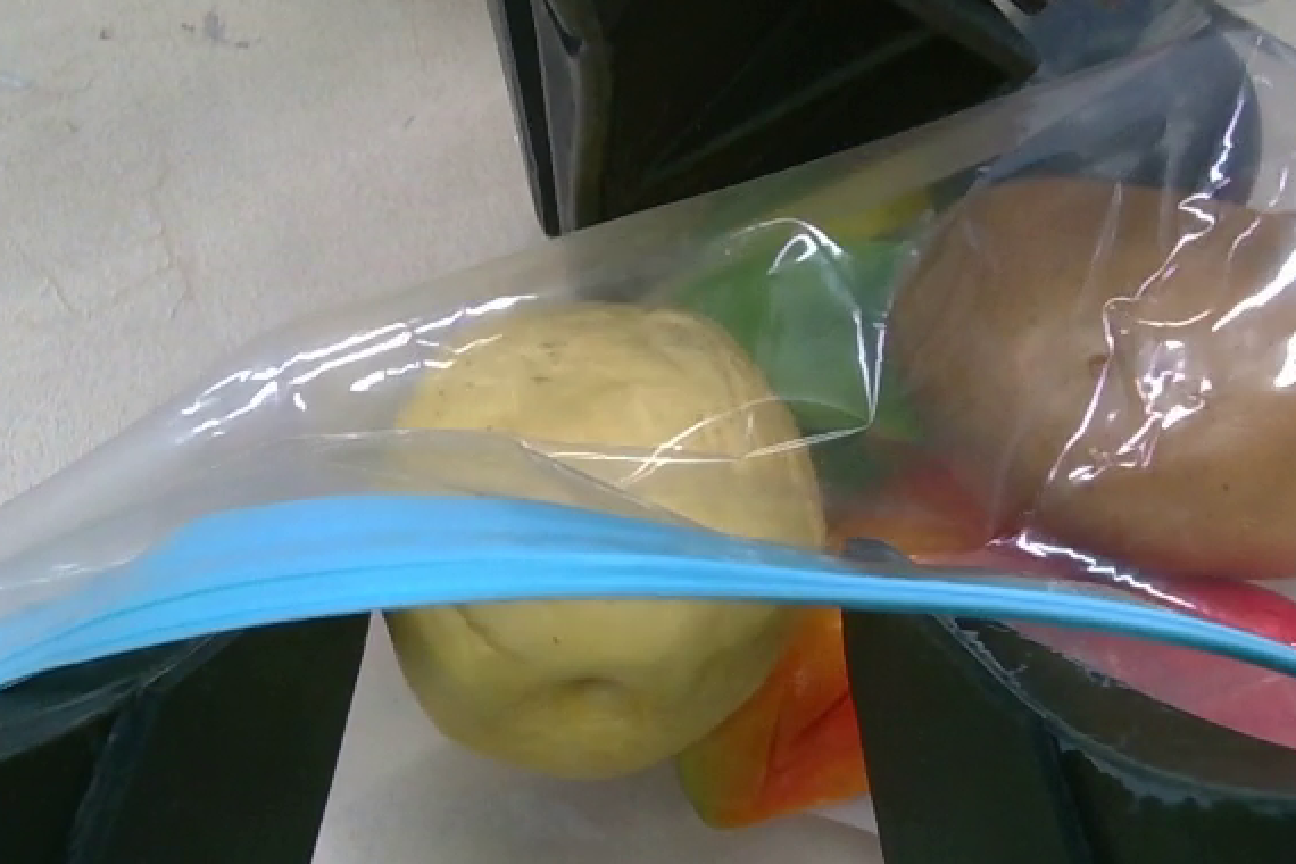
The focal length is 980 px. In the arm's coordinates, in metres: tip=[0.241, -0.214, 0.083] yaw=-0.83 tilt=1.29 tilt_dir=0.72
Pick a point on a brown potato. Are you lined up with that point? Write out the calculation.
Brown potato: pixel (1183, 392)
Where the gripper would land, going straight down: (603, 557)
Offset right in the image ≈ 0.103 m
Offset up in the image ≈ 0.034 m
Image right, in the arm's axes = (cos(yaw), sin(yaw)) = (cos(-0.83), sin(-0.83)) = (0.675, -0.738)
Image up, in the arm's axes = (-sin(yaw), cos(yaw)) = (0.738, 0.675)
Move = offset right × image right + offset up × image up = 0.103 × (0.675, -0.738) + 0.034 × (0.738, 0.675) = (0.095, -0.053) m
Target = tip + move = (0.241, -0.214) + (0.095, -0.053) = (0.336, -0.267) m
Length of the move = √(0.095² + (-0.053)²) = 0.109 m
Lined up (within 0.02 m)? 0.109 ≥ 0.02, so no
